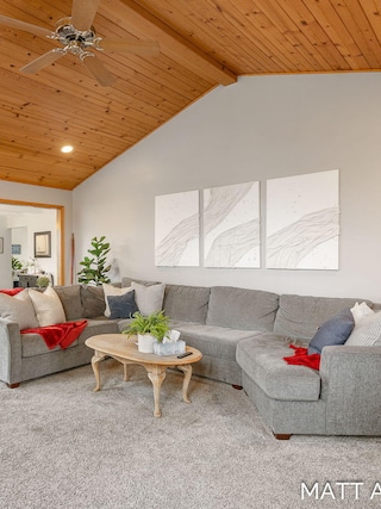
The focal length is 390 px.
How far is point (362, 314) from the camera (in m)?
3.168
